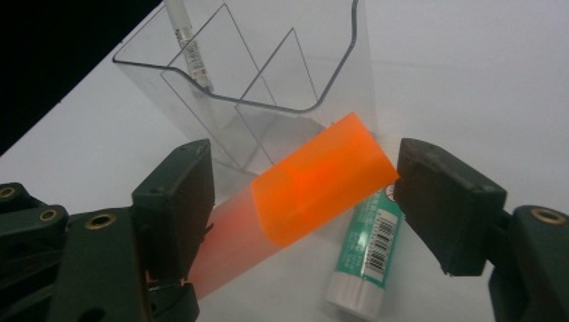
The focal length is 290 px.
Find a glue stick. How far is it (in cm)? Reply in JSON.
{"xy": [356, 286], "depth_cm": 12.9}
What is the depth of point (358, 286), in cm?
12.8
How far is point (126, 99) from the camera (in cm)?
33.9
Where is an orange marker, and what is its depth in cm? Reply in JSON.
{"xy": [338, 169], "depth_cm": 7.6}
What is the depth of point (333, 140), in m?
0.082
